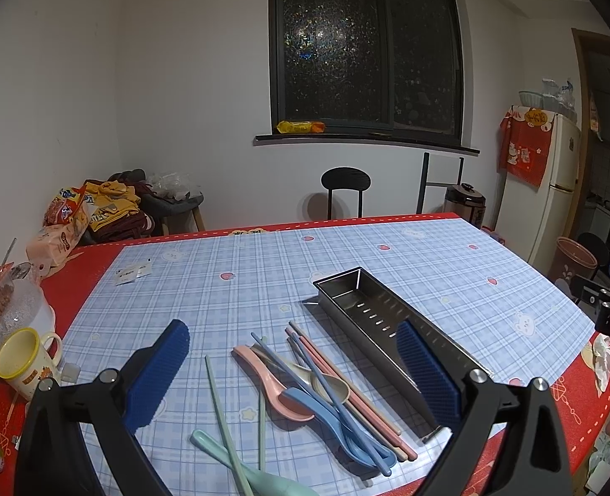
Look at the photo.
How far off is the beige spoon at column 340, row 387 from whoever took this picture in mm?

255

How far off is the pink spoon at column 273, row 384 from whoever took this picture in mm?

265

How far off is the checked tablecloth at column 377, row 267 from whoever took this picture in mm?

512

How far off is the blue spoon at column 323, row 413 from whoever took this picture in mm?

224

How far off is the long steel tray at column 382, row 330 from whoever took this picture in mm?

359

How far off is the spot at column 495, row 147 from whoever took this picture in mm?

1516

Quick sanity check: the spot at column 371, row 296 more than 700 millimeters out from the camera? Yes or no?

No

